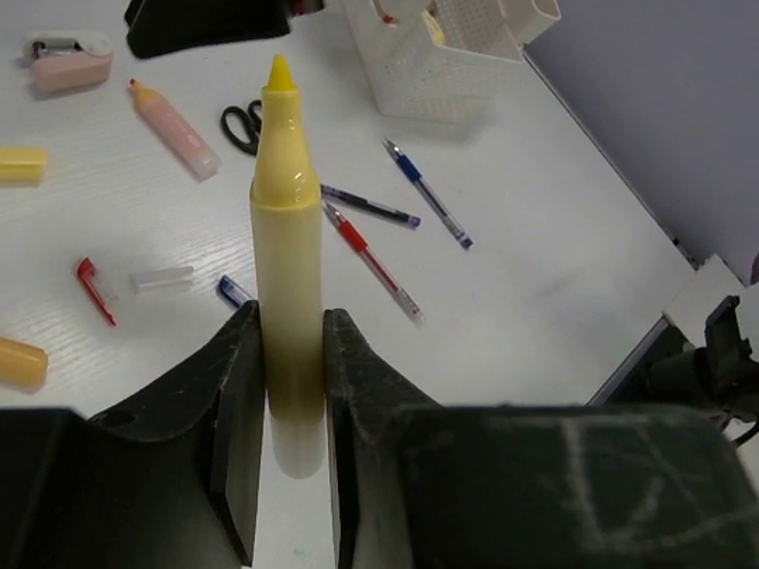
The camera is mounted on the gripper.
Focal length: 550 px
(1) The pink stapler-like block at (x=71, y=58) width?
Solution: Roughly 0.057 meters
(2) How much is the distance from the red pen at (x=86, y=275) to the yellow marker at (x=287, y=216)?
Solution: Roughly 0.300 meters
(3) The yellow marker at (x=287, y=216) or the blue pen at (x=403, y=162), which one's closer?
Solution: The yellow marker
